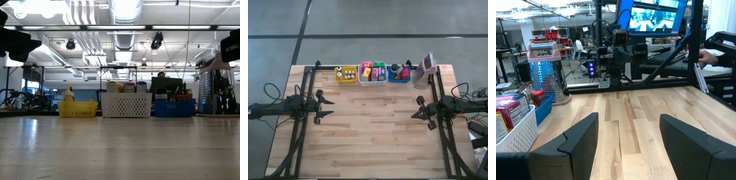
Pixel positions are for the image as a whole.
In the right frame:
Q1. is the spot at 531,22 more distant from the lens than the pink box at pixel 503,108
1) No
2) Yes
A1. 2) Yes

Q2. is the spot at 532,57 more distant from the lens than the spot at 506,115
1) No
2) Yes
A2. 2) Yes

Q3. is the spot at 583,74 more distant from the lens than the spot at 653,27
1) No
2) Yes
A3. 2) Yes

Q4. depth of the spot at 505,16
1) 3.4m
2) 2.4m
3) 4.9m
A4. 1) 3.4m

Q5. What is the depth value of the spot at 518,66?
1) 3.0m
2) 1.6m
A5. 1) 3.0m

Q6. How much is the distance from the pink box at pixel 503,108 to the spot at 653,27?
1) 1.1m
2) 1.9m
A6. 1) 1.1m

